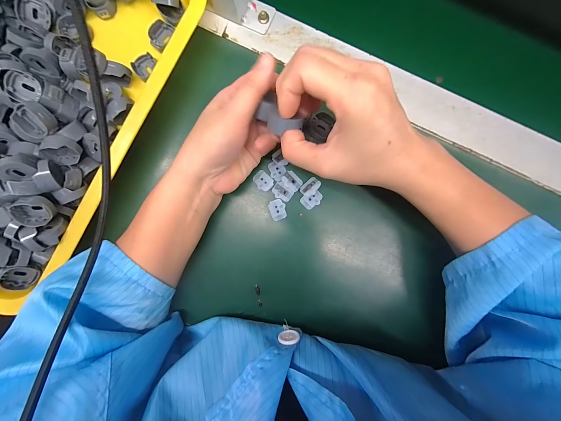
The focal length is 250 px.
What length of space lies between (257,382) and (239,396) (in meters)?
0.02

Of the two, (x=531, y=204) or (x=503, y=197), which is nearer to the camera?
(x=503, y=197)

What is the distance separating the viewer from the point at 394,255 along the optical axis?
0.872 ft

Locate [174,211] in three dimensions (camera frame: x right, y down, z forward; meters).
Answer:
(-0.090, 0.000, 0.207)

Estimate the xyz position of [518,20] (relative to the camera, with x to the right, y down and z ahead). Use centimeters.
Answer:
(76.6, -61.1, 80.1)

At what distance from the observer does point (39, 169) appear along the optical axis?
0.666 feet

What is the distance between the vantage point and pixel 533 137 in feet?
0.85

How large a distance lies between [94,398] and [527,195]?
0.42 m

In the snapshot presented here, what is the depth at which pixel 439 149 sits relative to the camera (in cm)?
18.2

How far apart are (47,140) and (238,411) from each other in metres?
0.27

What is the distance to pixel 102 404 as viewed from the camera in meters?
0.16

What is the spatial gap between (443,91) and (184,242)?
1.007ft

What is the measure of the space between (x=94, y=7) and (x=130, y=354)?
33.0 centimetres

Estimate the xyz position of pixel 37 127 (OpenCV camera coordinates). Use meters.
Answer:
(-0.214, -0.073, 0.214)

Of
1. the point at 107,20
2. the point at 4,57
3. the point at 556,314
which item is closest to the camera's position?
the point at 556,314

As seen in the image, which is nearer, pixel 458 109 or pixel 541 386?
pixel 541 386

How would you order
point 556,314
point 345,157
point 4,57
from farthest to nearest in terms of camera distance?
point 4,57 → point 556,314 → point 345,157

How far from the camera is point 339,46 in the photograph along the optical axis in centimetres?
26.4

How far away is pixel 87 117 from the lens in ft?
0.80

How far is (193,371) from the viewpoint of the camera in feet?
0.70

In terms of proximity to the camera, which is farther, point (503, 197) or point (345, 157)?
point (503, 197)

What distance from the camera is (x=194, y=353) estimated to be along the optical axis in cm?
22.1

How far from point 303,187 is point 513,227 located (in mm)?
170
